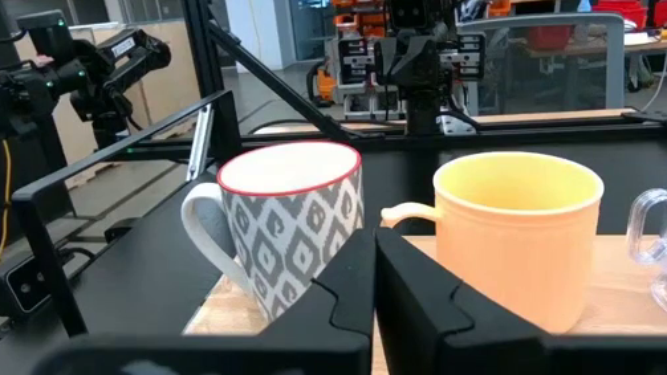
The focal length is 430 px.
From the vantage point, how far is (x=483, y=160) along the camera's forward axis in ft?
0.87

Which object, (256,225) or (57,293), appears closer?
(57,293)

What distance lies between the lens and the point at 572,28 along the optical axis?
118.9cm

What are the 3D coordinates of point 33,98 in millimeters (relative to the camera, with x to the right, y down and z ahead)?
(-406, -120, 567)

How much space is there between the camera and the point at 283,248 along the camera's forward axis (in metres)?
0.23

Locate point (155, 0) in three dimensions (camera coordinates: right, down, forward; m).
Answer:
(-1.694, -1.780, 3.981)

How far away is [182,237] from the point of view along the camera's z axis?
492 mm

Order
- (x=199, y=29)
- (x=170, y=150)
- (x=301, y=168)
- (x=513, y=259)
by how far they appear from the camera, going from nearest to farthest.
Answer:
1. (x=513, y=259)
2. (x=301, y=168)
3. (x=199, y=29)
4. (x=170, y=150)

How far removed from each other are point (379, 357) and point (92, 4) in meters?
4.66

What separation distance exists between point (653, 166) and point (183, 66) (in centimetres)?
375.9

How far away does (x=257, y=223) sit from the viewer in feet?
0.73

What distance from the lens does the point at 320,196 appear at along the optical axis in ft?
0.72

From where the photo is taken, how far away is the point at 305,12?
479.2 cm

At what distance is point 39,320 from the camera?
376 mm

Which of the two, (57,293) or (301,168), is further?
(301,168)

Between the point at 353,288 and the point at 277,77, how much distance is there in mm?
690

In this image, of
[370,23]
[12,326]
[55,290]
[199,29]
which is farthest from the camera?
[370,23]

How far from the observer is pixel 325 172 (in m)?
0.23

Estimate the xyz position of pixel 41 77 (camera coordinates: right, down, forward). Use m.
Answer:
(-0.408, -0.154, 0.584)

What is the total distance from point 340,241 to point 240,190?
0.199ft

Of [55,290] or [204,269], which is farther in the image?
[204,269]

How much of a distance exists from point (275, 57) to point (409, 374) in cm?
514.6

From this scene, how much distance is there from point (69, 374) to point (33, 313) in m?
0.44
